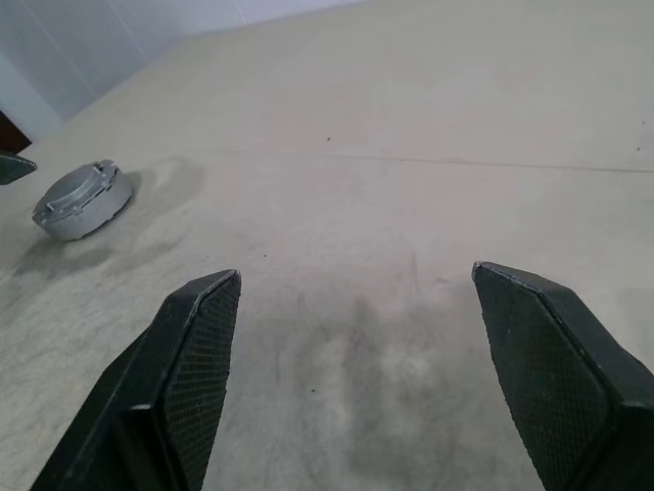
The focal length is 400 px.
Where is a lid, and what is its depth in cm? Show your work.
Position in the image: (83, 199)
Endpoints: (48, 233), (119, 168)
Apparent size = √((119 − 48)² + (233 − 168)²) = 96 px
Real size ≈ 7.8 cm
Distance = focal length × real size ÷ apparent size = 400 × 7.8 ÷ 96 = 32.5 cm
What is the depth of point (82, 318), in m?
0.260
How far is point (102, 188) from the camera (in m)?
0.330
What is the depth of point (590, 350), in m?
0.062
